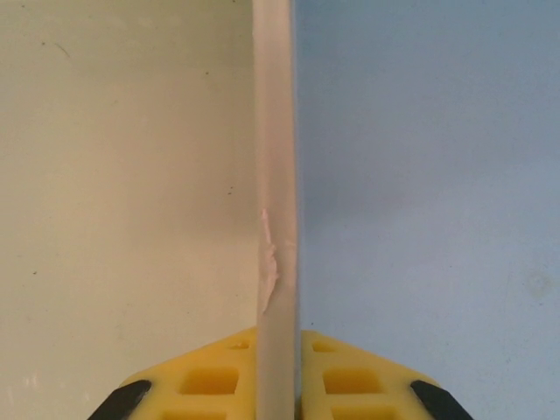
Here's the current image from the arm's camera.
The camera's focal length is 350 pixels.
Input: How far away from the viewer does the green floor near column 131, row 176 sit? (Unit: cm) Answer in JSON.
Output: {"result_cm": 14}
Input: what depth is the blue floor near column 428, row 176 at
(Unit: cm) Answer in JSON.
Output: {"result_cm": 14}
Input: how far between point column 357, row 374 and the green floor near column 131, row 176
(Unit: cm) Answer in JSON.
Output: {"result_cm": 11}
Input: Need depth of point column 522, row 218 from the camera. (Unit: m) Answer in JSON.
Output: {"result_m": 0.14}
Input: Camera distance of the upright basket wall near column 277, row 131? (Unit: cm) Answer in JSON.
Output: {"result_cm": 6}
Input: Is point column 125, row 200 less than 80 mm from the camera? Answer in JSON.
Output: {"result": false}
